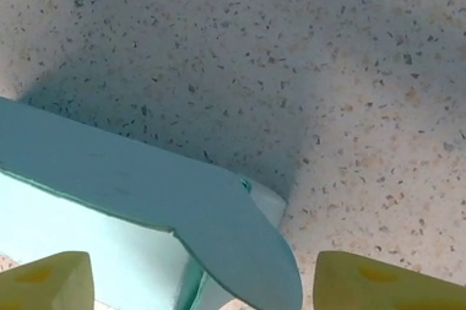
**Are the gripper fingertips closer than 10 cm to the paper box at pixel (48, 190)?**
yes

